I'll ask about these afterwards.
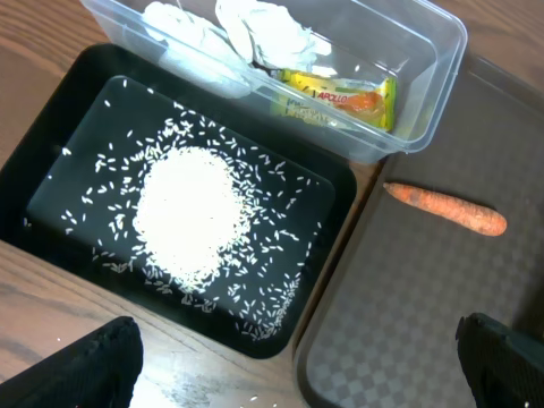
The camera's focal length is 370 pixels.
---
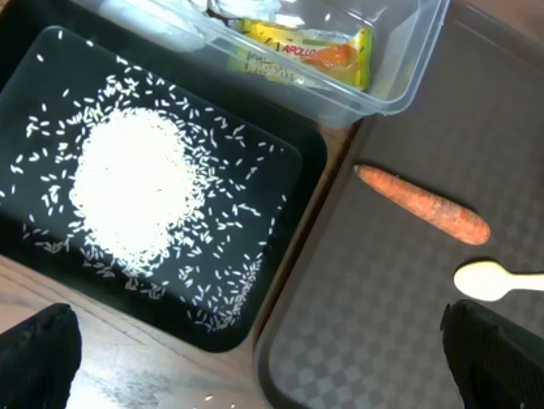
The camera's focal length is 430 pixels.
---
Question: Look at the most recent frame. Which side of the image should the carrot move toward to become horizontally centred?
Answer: left

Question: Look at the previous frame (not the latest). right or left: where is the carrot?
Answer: right

